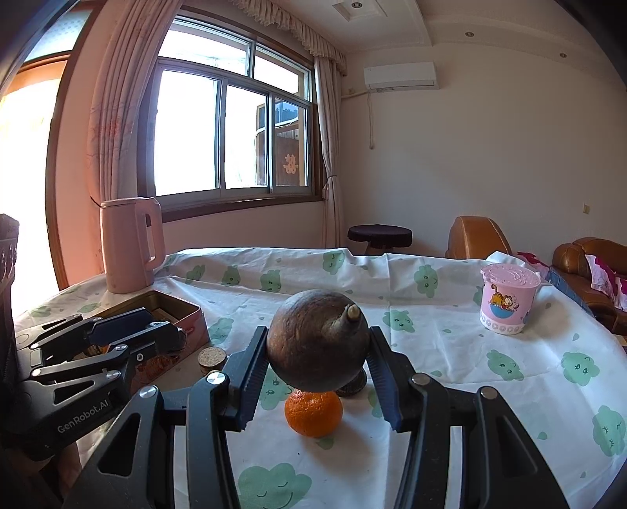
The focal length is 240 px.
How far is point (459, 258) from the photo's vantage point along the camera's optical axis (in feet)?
4.148

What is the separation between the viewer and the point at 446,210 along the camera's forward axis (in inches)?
82.62

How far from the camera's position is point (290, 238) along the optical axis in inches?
83.57

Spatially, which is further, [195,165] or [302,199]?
[302,199]

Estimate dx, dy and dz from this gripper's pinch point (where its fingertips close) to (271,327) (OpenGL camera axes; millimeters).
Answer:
(-21, 11, 25)

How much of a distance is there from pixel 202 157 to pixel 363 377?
1.638 meters

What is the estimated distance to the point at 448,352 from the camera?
0.831ft

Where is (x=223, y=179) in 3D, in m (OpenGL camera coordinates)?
(-0.641, 0.625, -1.488)

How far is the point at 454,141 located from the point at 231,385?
2.605 m

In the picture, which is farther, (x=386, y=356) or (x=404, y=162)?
(x=404, y=162)

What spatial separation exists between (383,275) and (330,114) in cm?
228.1

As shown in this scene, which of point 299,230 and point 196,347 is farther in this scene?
point 299,230

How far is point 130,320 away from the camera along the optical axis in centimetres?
14.1

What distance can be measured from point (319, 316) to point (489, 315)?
1.065 ft

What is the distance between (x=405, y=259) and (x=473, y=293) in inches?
5.82

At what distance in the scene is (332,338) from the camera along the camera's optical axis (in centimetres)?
9.0

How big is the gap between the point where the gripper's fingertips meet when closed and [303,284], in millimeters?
310

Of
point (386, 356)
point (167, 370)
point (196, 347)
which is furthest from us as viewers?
point (196, 347)

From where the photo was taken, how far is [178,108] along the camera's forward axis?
3.549 ft

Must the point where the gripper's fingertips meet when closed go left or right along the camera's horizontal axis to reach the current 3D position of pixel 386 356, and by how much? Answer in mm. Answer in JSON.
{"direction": "right", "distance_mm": 27}

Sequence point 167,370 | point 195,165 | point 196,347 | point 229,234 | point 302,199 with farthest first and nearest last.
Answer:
point 302,199, point 229,234, point 195,165, point 196,347, point 167,370

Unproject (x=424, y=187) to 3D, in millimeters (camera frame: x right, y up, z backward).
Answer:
(1090, 833, -2160)

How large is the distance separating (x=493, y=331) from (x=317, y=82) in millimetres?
2603

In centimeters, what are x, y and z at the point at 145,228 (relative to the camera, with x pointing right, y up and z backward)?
(-40.6, 9.9, -46.1)

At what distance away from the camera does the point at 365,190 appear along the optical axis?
97.93 inches

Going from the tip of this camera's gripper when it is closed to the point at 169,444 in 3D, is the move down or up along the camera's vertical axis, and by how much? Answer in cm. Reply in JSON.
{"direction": "down", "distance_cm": 2.2}

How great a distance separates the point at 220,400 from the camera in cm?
6.8
